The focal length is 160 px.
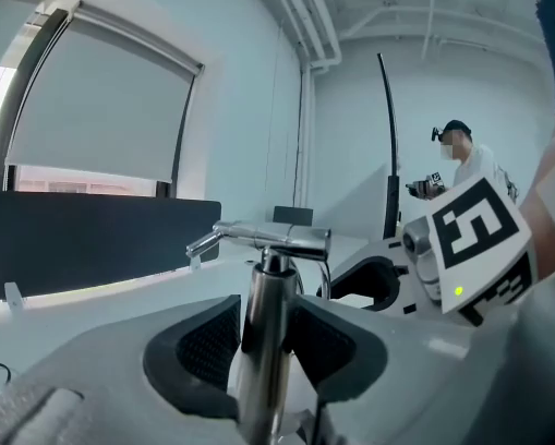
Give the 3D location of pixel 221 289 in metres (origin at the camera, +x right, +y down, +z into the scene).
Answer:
(-0.166, 0.204, 0.463)

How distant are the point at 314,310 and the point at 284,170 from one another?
1336mm

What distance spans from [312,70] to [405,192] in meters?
1.749

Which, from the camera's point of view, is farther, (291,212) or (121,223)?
(291,212)

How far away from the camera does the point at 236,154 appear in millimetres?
794

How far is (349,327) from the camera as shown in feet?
0.207

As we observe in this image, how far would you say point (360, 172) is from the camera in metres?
1.578

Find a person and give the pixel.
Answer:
[465, 160]

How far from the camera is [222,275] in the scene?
21.92 inches

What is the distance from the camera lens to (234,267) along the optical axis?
2.095 feet

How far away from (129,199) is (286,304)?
1.586 feet

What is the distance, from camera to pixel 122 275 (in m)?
0.336

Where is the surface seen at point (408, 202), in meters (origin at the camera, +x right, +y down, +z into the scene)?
(1.308, -0.192, 1.397)

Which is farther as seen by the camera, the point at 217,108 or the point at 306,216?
the point at 306,216

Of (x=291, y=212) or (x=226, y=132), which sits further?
(x=291, y=212)

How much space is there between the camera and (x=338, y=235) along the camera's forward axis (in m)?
1.710

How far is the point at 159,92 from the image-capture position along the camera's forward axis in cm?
53.0

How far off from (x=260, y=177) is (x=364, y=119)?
1436mm
